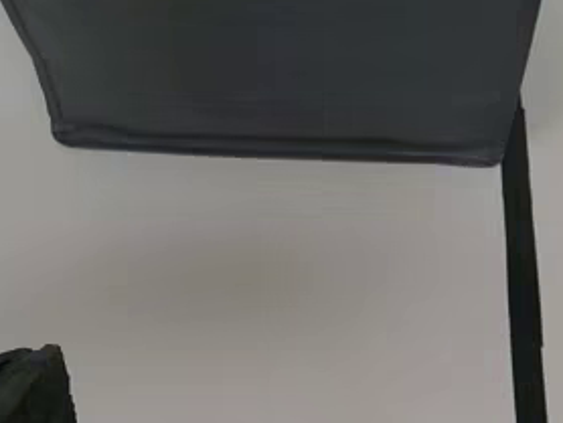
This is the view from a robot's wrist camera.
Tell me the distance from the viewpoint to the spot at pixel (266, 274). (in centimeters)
approximately 48.6cm
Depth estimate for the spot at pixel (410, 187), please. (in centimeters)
approximately 51.4cm
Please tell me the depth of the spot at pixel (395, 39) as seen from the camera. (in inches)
approximately 17.4in
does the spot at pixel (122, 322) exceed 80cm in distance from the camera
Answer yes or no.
no
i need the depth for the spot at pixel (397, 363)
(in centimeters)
approximately 45.0cm
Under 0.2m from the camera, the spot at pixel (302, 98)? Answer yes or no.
no
